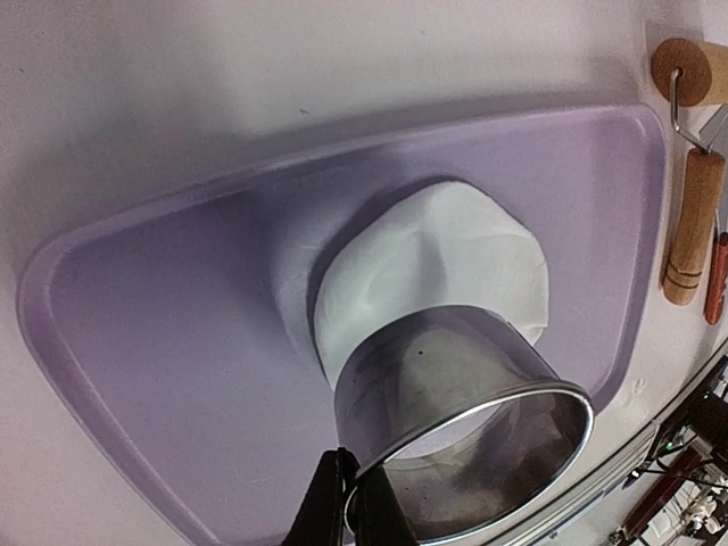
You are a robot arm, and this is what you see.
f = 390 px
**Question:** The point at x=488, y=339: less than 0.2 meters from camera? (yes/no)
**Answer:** yes

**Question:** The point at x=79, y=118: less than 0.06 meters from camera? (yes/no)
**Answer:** no

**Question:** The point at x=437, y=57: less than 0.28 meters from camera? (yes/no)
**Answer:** yes

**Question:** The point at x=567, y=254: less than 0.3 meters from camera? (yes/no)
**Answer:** yes

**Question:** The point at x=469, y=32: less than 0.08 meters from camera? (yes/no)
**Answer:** no

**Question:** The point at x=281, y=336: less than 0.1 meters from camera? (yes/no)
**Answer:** no

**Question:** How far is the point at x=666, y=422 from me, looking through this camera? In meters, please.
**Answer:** Maybe 0.357 meters.

